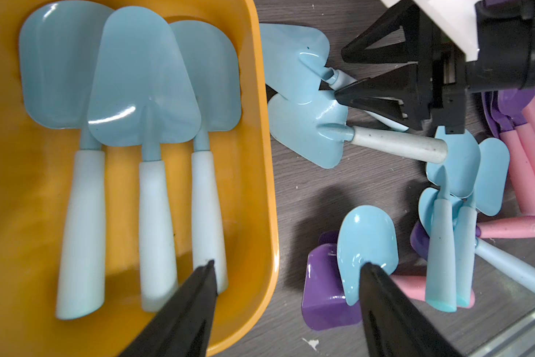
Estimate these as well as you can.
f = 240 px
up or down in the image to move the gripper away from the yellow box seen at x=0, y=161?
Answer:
down
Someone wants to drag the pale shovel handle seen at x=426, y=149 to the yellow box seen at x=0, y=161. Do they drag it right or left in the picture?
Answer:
left
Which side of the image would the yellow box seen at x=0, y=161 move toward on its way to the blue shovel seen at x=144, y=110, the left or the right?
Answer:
right
